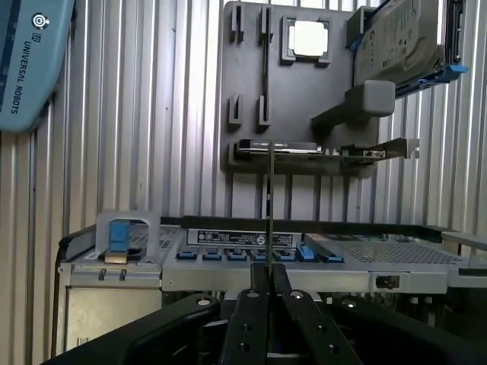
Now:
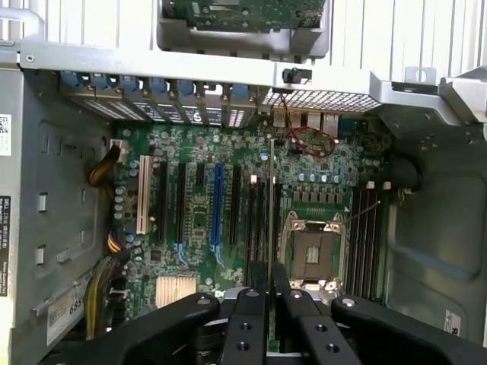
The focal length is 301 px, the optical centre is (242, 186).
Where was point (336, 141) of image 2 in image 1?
hidden
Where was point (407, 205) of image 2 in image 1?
[447, 320]
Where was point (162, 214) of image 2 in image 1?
hidden
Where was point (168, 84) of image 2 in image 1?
hidden
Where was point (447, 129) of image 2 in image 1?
out of view
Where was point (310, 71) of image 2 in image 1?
[398, 278]
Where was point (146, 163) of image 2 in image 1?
hidden
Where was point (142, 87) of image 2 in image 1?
hidden
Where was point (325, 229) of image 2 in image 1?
hidden
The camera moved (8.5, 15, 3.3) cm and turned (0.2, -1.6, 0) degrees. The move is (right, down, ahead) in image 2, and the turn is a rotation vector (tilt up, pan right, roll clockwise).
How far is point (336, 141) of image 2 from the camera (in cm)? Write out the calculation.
Match in image 1: hidden, so can't triangulate
Depth: about 34.6 cm
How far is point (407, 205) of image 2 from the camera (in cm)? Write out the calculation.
Match in image 1: (447, 320)
Lens distortion: small
Corrected for the turn = (447, 320) rotated by (-0.2, 1.6, 0) degrees = (460, 324)
Parallax in y = 324 - 205 = 119 px
Pixels from centre = 324 - 186 = 138 px
Depth = (focal length * move down - pixels from centre * move ahead) / parallax = (301 * 15 - 138 * 3.3) / 119 = (4515 - 455.4) / 119 = 4059.6 / 119 = 34.1 cm
